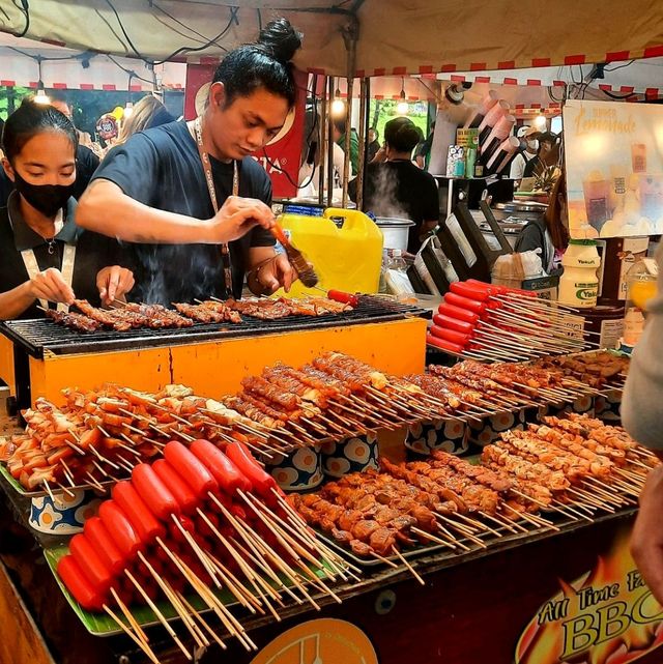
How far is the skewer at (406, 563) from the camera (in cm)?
225.4
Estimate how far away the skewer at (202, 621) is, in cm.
189.6
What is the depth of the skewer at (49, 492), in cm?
228.5
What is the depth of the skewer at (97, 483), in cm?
237.1
